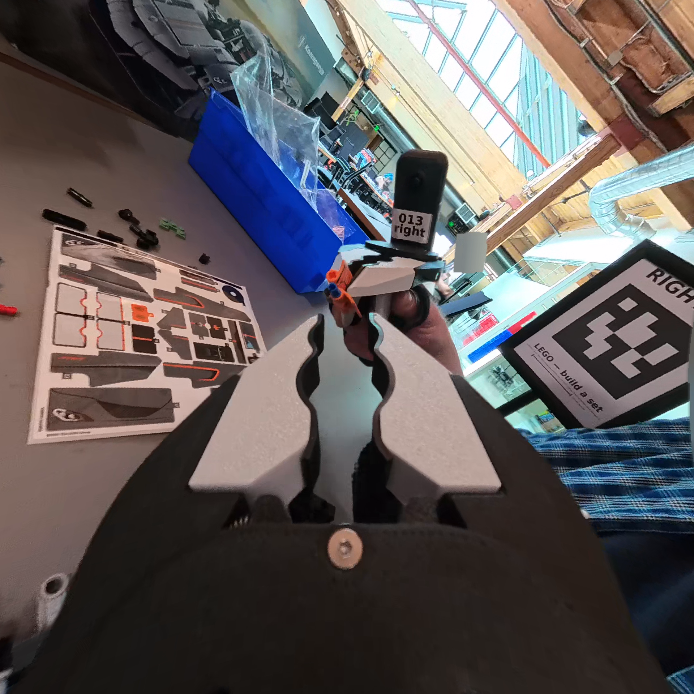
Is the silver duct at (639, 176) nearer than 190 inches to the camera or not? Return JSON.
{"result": true}
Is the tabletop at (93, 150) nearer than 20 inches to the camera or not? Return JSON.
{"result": true}
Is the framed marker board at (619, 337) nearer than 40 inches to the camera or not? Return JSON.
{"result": true}
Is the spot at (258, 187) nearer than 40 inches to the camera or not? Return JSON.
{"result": true}
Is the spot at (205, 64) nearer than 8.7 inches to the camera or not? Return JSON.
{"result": false}
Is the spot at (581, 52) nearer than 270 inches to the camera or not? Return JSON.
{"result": true}
